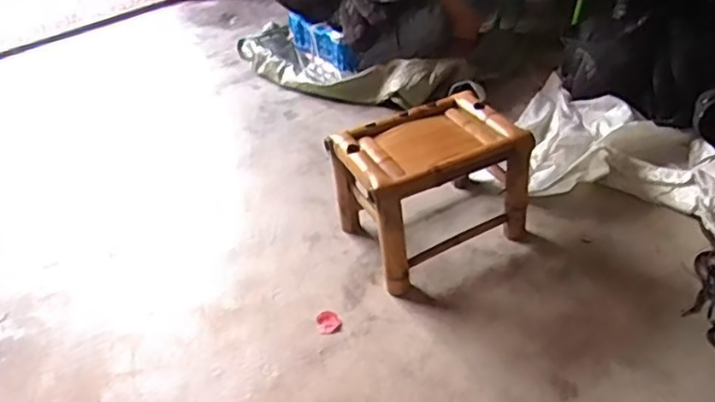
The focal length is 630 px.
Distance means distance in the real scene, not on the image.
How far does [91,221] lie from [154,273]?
33.2 centimetres

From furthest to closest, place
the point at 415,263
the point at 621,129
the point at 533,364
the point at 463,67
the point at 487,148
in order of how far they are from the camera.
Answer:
the point at 463,67 → the point at 621,129 → the point at 415,263 → the point at 487,148 → the point at 533,364

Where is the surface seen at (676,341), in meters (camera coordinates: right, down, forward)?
(0.597, 0.262, 1.132)

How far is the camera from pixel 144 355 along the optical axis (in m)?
1.269

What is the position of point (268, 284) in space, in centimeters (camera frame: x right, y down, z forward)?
(-19.2, 18.6, 141.6)

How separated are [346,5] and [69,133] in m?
0.970

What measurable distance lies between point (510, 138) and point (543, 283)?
0.309 metres

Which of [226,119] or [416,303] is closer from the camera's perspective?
[416,303]

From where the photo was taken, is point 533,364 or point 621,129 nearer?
point 533,364

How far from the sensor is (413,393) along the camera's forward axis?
44.15 inches

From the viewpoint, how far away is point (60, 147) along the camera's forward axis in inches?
80.93

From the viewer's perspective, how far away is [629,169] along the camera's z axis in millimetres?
1548

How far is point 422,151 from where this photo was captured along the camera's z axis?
4.349 feet

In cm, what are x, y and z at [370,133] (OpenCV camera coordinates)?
(3.2, -14.5, 137.8)

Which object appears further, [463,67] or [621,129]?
[463,67]

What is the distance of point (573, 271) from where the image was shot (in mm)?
1315

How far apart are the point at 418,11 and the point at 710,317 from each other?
1.306m

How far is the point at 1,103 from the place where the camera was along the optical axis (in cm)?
228.7

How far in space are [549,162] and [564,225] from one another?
0.199m

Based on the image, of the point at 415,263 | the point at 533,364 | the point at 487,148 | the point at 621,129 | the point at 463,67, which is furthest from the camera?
the point at 463,67

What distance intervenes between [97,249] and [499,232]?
0.973 m

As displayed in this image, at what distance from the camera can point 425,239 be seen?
1439 mm

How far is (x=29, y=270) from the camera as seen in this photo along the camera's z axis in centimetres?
155.4
